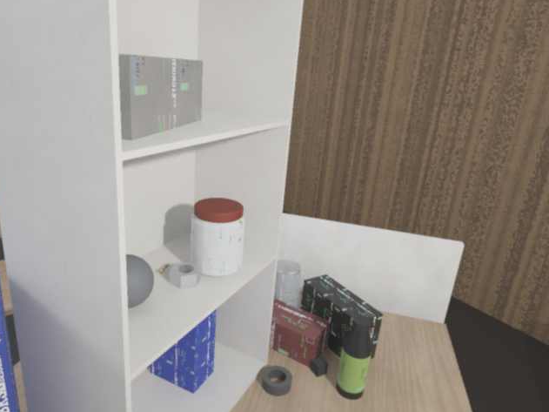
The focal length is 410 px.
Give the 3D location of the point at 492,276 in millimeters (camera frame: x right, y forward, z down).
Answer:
(1325, 2509, 431)

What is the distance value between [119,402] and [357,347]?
15.59 inches

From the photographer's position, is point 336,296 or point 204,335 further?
point 336,296

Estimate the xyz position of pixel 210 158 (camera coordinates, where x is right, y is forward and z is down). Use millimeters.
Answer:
(-111, 694, -82)

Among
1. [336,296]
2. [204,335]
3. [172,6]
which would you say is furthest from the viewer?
[336,296]

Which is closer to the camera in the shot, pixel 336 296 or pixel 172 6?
pixel 172 6

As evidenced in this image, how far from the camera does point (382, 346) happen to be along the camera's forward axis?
2.790 feet

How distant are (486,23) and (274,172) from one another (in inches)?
90.30

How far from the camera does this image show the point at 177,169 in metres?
0.671

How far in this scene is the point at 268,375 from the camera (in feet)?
2.354

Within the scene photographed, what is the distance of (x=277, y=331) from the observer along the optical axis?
78.9 cm

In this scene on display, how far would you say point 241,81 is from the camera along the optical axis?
2.067ft

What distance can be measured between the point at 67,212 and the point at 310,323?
548mm

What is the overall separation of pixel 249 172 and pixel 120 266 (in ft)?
1.133

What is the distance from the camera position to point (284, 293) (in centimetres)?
87.5

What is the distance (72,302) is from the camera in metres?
0.399

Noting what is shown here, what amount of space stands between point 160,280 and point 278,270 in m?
0.341

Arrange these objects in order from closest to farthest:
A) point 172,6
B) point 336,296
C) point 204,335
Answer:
point 172,6 < point 204,335 < point 336,296

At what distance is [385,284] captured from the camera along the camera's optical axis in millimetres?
1013

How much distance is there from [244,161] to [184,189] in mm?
122

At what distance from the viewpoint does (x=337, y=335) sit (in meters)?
0.801

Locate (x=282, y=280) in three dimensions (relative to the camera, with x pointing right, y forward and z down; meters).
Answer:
(0.016, 0.865, 0.158)
